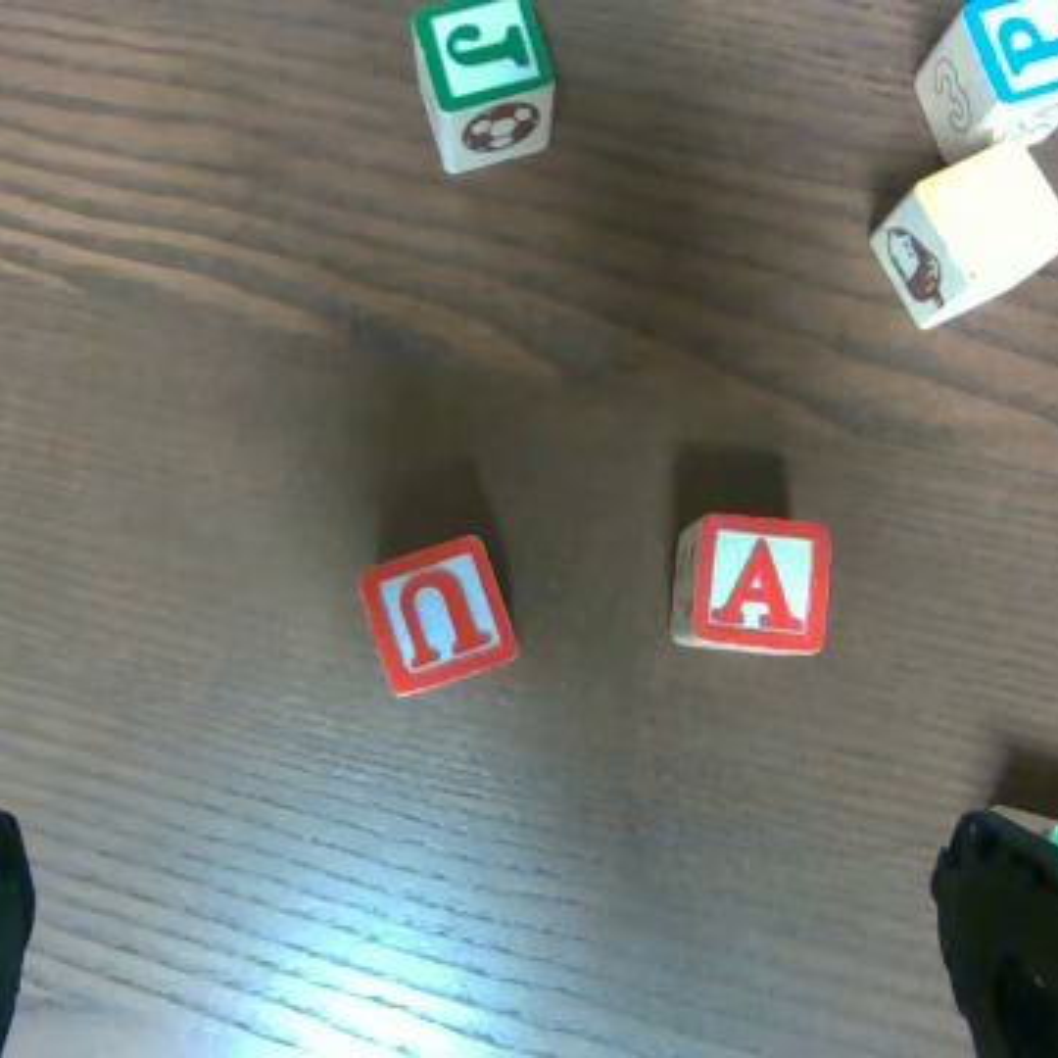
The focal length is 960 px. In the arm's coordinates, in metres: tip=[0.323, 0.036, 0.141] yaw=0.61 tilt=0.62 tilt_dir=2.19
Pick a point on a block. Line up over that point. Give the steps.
Block: pixel (483, 60)
Going straight down, the gripper lands at: (472, 761)
Offset right in the image ≈ 0.001 m
Offset up in the image ≈ 0.171 m
Image right, in the arm's axes = (cos(yaw), sin(yaw)) = (cos(0.61), sin(0.61)) = (0.820, 0.573)
Image up, in the arm's axes = (-sin(yaw), cos(yaw)) = (-0.573, 0.820)
Move = offset right · image right + offset up · image up = 0.001 · (0.820, 0.573) + 0.171 · (-0.573, 0.820) = (-0.097, 0.141) m
New position = tip + move = (0.323, 0.036) + (-0.097, 0.141) = (0.226, 0.177) m
Length of the move = √((-0.097)² + 0.141²) = 0.171 m
Already lined up (within 0.02 m)? 0.171 ≥ 0.02, so no
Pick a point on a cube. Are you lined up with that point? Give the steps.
Cube: pixel (980, 224)
Going straight down, the gripper lands at: (472, 761)
Offset right in the image ≈ 0.121 m
Offset up in the image ≈ 0.129 m
Image right, in the arm's axes = (cos(yaw), sin(yaw)) = (cos(0.61), sin(0.61)) = (0.820, 0.573)
Image up, in the arm's axes = (-sin(yaw), cos(yaw)) = (-0.573, 0.820)
Move = offset right · image right + offset up · image up = 0.121 · (0.820, 0.573) + 0.129 · (-0.573, 0.820) = (0.025, 0.175) m
New position = tip + move = (0.323, 0.036) + (0.025, 0.175) = (0.348, 0.211) m
Length of the move = √(0.025² + 0.175²) = 0.177 m
Lined up (within 0.02 m)? 0.177 ≥ 0.02, so no
